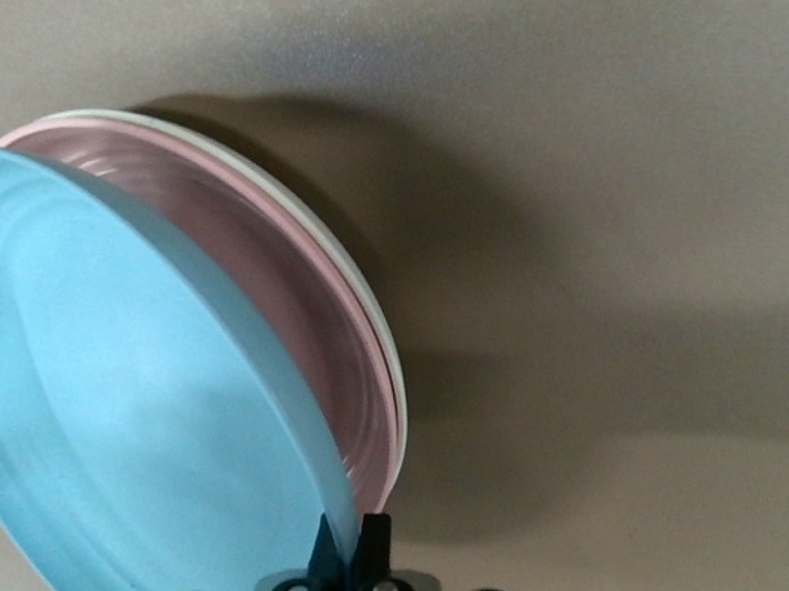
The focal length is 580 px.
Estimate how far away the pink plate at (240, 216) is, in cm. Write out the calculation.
Physical span ≈ 14.2 cm
Opposite edges: (86, 110), (404, 431)
Apparent span = √((404 − 86)² + (431 − 110)²) = 452 px
Depth = focal length × physical span / apparent span = 580 × 14.2 / 452 = 18.2 cm
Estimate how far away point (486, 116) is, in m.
0.163
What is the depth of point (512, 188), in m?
0.171
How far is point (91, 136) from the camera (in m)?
0.182
